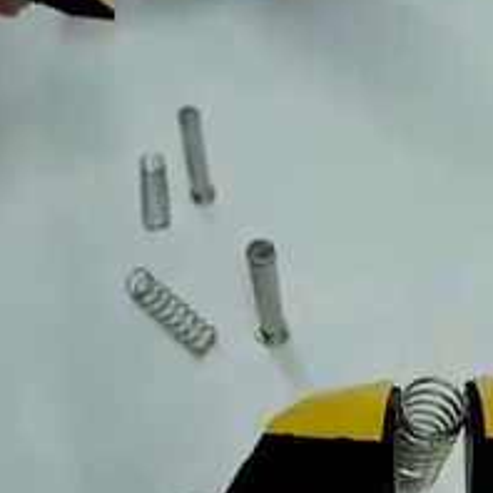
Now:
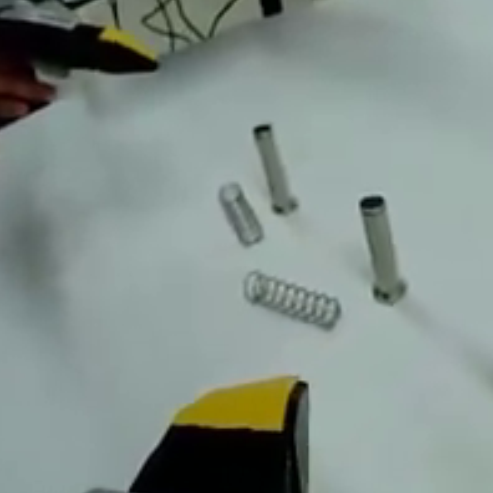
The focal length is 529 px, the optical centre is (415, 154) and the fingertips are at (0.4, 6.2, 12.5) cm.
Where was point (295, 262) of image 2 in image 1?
[190, 266]
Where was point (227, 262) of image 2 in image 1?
[126, 244]
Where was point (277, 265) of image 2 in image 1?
[169, 267]
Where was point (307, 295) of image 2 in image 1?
[187, 312]
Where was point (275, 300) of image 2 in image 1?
[154, 304]
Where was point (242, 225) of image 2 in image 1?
[152, 205]
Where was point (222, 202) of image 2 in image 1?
[142, 171]
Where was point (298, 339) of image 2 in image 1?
[169, 356]
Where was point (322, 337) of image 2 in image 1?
[191, 362]
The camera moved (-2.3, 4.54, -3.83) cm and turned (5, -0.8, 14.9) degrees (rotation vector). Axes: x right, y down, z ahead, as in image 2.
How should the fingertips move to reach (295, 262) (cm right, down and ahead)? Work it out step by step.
Same point in image 1: (190, 266)
Lens distortion: too large to triangulate
Estimated depth ≈ 28.1 cm
Right of the camera ≈ -6.6 cm
Down from the camera ≈ 6.0 cm
From the fingertips = (right, down, depth) - fingertips = (-6.6, 6.0, 28.1) - (0.4, 6.2, 12.5) = (-7.0, -0.2, 15.6) cm
If I closed now, would that point be between the fingertips? no
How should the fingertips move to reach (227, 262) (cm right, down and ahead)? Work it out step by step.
Same point in image 1: (126, 244)
Lens distortion: too large to triangulate
Estimated depth ≈ 28.4 cm
Right of the camera ≈ -10.7 cm
Down from the camera ≈ 6.2 cm
From the fingertips = (right, down, depth) - fingertips = (-10.7, 6.2, 28.4) - (0.4, 6.2, 12.5) = (-11.1, 0.0, 15.9) cm
If I closed now, would that point be between the fingertips? no
